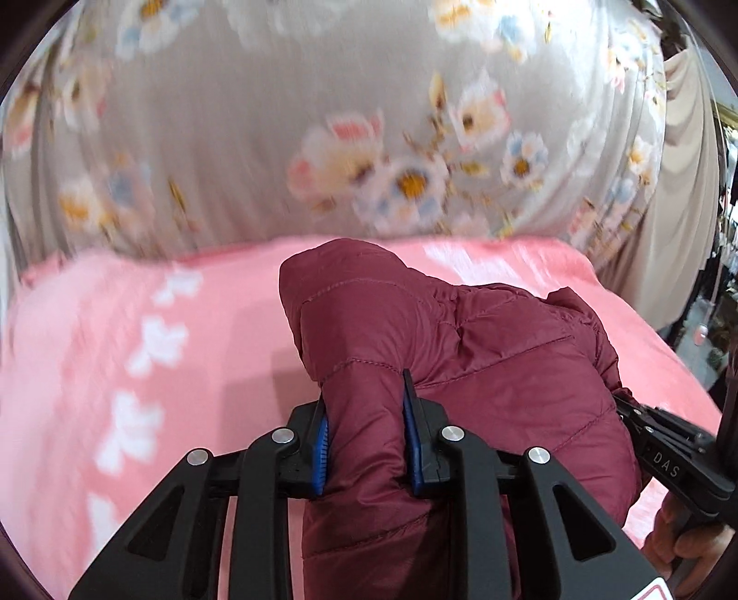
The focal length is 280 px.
point [535, 129] depth from viewpoint: 50.4 cm
depth at point [192, 134]: 34.3 cm
more distant: point [549, 175] or the big grey curtain near [322, 138]: Point [549, 175]
